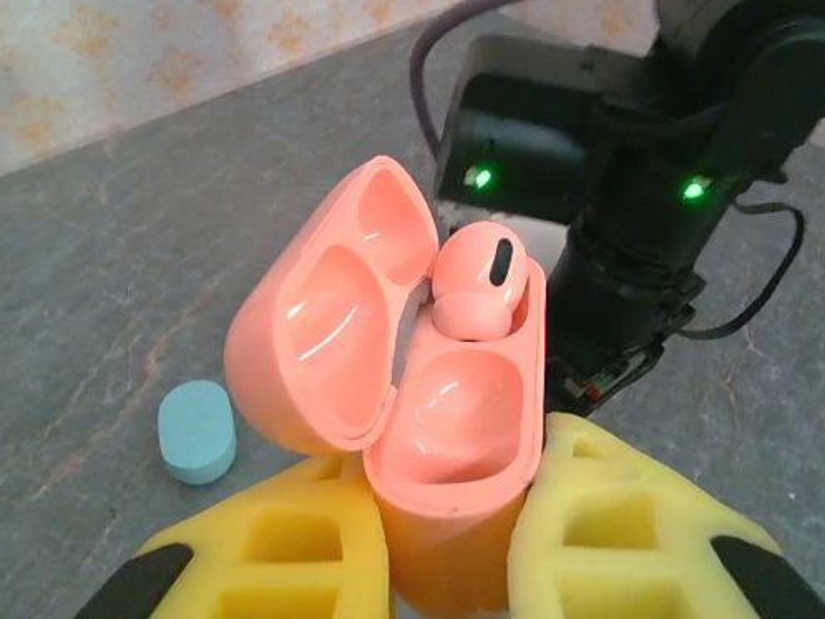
Input: Starting above the twin earbud at pixel [478, 281], does the gripper need to move right in the image to reach the lid?
Output: No.
Input: Quick one: tapping the twin earbud at pixel [478, 281] to move it farther from the lid. left or right side, as seen in the image?
Output: Left.
